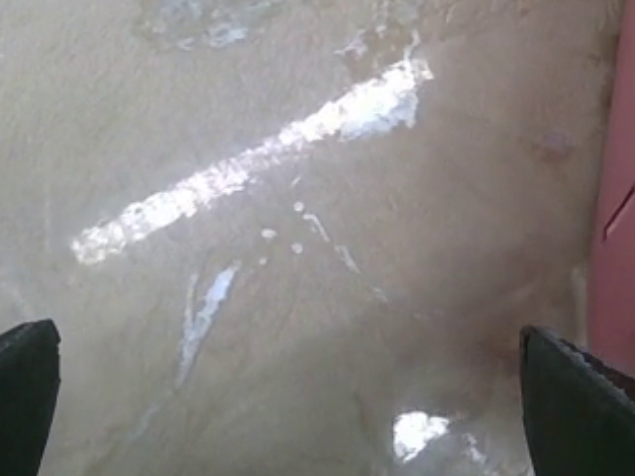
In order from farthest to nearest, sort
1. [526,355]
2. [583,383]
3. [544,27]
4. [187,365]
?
[544,27], [187,365], [526,355], [583,383]

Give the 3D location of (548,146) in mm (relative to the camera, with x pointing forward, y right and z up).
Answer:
(209, 62, 24)

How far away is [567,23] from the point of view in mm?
217

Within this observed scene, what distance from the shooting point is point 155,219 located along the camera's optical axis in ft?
0.608

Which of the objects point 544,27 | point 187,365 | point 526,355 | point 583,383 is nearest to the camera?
point 583,383

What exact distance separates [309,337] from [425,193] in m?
0.047

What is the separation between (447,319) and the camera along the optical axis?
19.6 centimetres

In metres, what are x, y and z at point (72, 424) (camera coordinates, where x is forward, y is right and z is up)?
(0.174, -0.054, -0.041)

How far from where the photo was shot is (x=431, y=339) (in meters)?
0.194

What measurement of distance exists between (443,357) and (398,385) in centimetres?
1.3

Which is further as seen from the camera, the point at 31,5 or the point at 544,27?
the point at 544,27

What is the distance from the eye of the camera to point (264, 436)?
183 mm

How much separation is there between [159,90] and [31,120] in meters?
0.030

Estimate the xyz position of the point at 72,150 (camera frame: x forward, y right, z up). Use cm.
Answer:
(18.4, -5.7, 2.0)

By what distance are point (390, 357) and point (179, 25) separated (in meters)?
0.096

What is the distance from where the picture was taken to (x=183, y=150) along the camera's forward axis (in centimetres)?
18.9

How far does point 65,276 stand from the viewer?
179mm

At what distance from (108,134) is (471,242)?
0.305 ft

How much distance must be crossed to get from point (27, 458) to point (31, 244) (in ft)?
0.195

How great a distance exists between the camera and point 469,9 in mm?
211

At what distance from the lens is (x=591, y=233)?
20.8cm

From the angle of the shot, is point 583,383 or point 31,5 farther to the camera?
point 31,5
